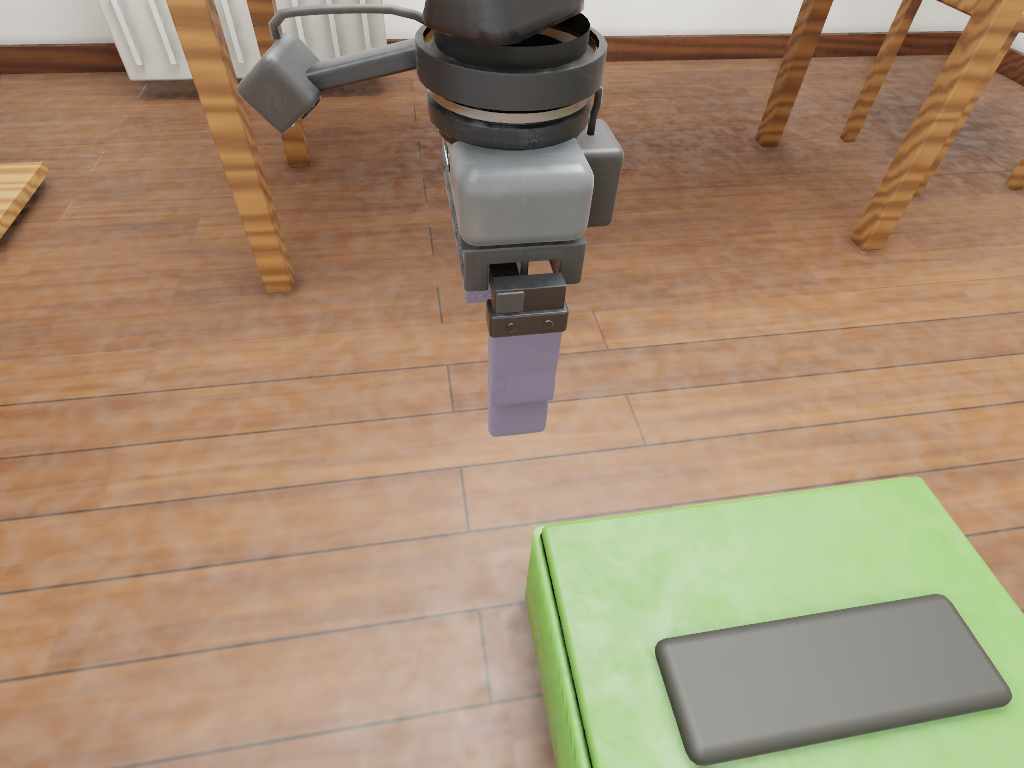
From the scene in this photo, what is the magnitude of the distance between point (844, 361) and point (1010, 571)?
487mm

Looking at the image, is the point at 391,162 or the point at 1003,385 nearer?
the point at 1003,385

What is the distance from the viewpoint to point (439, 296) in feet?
4.51

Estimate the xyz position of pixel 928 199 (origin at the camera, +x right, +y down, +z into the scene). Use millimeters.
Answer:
(1263, -559, 1771)

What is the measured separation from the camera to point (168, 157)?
1769 mm

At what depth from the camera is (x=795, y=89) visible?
1.83 metres

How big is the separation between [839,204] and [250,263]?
1.66 meters

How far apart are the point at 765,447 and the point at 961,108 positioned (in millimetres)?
917

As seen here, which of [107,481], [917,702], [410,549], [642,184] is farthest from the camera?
[642,184]

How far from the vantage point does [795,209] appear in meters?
1.70

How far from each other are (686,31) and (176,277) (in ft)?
7.28

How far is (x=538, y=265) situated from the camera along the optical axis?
4.826ft

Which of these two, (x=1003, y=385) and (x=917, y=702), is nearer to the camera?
(x=917, y=702)

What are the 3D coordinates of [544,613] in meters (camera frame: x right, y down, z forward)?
(0.040, 0.281, 0.716)

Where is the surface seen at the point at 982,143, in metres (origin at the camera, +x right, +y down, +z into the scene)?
(1.653, -0.845, 2.053)

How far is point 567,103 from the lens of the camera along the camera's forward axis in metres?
0.20

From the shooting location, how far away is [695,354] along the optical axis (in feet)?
4.18

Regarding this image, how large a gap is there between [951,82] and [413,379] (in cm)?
132.2

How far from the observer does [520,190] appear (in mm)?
205

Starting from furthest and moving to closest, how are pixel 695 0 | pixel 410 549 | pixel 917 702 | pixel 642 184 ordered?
pixel 695 0, pixel 642 184, pixel 410 549, pixel 917 702

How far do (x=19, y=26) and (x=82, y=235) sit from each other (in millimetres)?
1238

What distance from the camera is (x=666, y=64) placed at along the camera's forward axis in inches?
96.80
